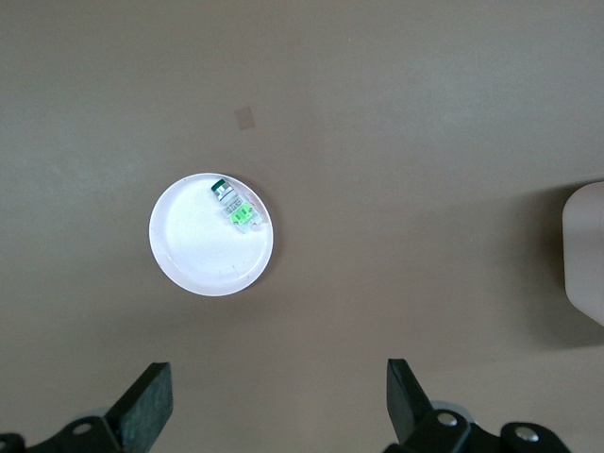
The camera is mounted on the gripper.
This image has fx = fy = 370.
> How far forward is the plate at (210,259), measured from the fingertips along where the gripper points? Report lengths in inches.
15.6 inches
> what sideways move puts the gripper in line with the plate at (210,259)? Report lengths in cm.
left: 13.4 centimeters
